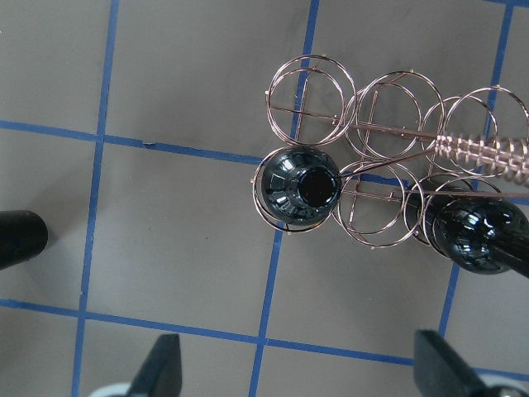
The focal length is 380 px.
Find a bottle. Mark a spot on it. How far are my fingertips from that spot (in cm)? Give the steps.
Where the fingertips would meet: pixel (295, 339), depth ≈ 16.0 cm
Bottle: pixel (300, 181), depth ≈ 23.9 cm
Forward = object depth - fingertip depth = 23.9 - 16.0 = 7.9 cm
Right of the fingertips ≈ 0.9 cm
Down from the fingertips ≈ -6.9 cm
Distance = sqrt(forward^2 + right^2 + down^2) = sqrt(7.9^2 + 0.9^2 + (-6.9)^2) = 10.5 cm
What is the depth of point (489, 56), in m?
0.47
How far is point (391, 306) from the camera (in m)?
0.51
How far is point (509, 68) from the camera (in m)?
0.47
